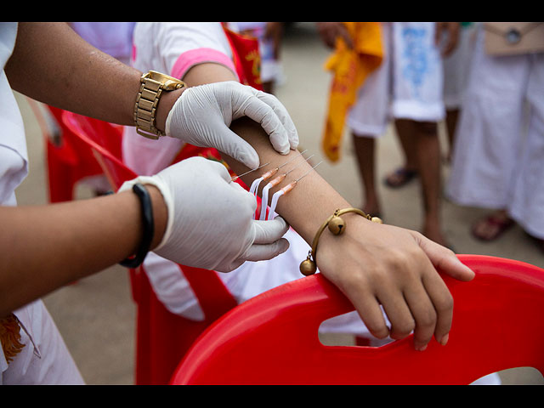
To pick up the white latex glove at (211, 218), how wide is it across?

Approx. 94 mm.

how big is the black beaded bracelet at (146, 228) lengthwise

Approx. 69 mm.

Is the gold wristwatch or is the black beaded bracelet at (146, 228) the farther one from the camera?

The gold wristwatch.

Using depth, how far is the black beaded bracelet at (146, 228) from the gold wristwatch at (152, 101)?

Approx. 246 mm.

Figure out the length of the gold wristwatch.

Approx. 76 mm.

